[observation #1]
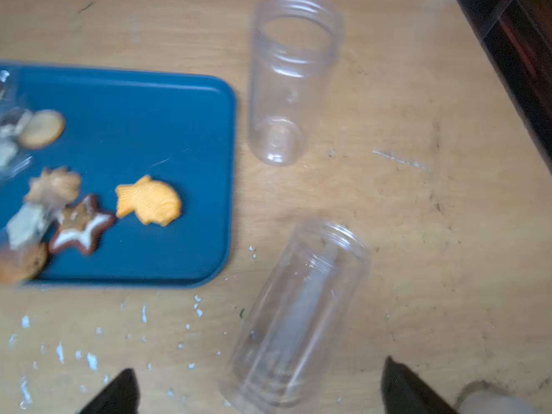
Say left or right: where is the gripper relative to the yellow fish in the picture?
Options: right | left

right

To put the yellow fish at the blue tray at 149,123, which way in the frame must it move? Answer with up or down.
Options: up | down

up

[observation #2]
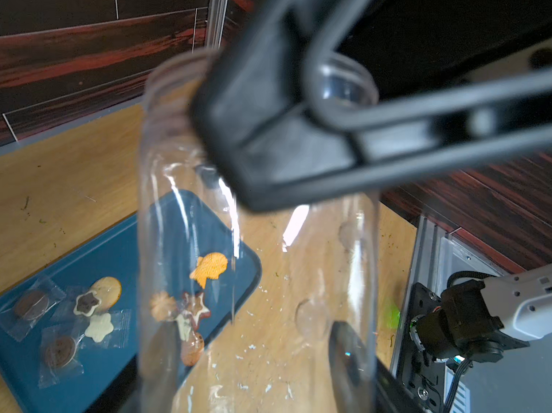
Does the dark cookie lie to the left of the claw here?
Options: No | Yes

Yes

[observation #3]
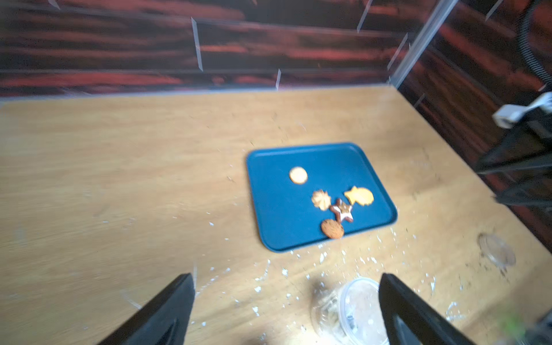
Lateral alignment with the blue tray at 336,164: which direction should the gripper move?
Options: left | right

right

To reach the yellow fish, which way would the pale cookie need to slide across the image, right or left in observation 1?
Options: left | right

right

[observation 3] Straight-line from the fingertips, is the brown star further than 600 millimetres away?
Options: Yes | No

No

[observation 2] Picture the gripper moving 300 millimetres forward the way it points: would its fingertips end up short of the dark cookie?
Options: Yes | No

No

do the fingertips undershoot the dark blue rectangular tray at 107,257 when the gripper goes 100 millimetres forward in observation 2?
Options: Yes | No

Yes

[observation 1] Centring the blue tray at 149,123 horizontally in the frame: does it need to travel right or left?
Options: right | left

right

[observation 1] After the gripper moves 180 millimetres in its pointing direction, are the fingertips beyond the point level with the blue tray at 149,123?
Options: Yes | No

No

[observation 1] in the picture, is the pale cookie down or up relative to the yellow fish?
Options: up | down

up

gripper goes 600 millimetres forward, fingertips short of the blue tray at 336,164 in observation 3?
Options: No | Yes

No

